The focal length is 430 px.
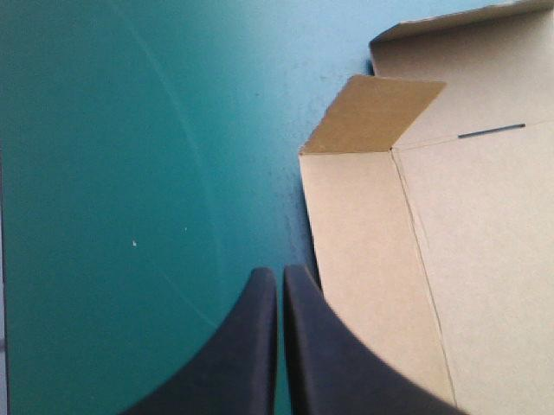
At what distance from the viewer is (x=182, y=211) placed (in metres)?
0.392

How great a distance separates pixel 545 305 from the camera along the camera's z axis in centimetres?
35.3

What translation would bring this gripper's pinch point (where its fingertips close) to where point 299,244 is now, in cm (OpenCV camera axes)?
(2.1, 2.0, 25.8)

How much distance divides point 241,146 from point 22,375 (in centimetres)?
27.2

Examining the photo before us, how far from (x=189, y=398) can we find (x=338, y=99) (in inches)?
10.34

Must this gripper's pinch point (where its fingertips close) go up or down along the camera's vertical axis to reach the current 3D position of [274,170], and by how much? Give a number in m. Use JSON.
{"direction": "up", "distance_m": 0.046}

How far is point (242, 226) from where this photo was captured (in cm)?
38.5

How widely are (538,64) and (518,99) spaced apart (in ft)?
0.135

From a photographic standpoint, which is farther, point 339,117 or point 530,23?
point 530,23

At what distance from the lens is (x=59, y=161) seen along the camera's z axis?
0.412m

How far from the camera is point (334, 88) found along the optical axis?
408 millimetres

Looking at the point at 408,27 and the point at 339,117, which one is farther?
the point at 408,27

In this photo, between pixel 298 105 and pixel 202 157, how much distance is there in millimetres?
104

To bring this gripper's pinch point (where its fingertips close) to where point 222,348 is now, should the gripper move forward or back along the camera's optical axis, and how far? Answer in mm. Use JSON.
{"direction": "back", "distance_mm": 43}

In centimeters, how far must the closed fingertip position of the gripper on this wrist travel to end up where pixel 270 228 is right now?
26.3

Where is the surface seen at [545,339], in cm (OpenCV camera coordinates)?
(21.9, 12.3, 34.7)

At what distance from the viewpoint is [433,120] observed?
15.52 inches

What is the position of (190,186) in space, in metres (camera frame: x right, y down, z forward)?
(-0.078, 0.000, 0.397)

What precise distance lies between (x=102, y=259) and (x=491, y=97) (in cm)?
38.2

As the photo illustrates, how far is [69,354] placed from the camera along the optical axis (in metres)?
0.369

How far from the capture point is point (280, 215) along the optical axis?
0.385m

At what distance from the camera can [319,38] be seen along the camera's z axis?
0.421 meters

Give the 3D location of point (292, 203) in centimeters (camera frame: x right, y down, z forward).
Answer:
(1.7, 1.6, 38.6)

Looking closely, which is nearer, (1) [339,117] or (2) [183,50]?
(1) [339,117]

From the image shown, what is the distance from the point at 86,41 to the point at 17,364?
31.1 cm
